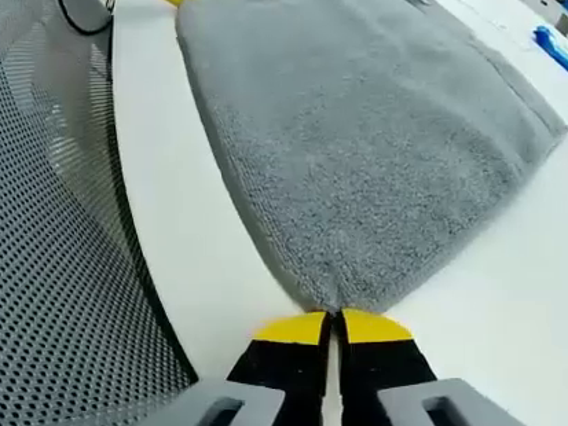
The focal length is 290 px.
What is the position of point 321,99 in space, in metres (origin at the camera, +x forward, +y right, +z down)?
(0.186, 0.024, -0.077)

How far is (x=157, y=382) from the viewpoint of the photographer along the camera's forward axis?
105 mm

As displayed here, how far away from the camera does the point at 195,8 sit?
24.4 centimetres

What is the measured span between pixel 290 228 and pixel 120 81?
0.182 meters

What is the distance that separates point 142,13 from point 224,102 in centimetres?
20.7

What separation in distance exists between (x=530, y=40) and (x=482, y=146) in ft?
1.495

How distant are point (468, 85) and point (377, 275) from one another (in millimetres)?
211

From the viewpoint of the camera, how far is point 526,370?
0.106 metres

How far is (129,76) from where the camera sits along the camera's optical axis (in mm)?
193

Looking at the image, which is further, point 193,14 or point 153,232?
point 193,14

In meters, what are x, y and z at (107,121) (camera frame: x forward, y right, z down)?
(0.174, -0.129, -0.060)

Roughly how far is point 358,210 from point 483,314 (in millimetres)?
93

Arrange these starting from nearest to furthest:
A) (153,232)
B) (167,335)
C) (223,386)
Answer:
1. (223,386)
2. (167,335)
3. (153,232)

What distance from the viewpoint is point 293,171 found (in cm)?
15.9

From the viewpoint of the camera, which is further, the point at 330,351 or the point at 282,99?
the point at 282,99

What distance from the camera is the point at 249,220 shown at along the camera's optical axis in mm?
146

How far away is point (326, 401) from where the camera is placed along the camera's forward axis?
108 millimetres

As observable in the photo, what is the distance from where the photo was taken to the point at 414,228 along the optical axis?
0.145 meters

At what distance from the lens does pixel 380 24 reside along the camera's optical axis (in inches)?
9.84

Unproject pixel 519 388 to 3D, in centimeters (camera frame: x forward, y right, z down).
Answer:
(10.1, 12.6, 10.7)

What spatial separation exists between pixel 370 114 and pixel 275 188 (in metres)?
0.087

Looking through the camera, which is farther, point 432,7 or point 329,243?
point 432,7

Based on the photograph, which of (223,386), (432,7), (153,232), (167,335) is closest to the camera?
(223,386)
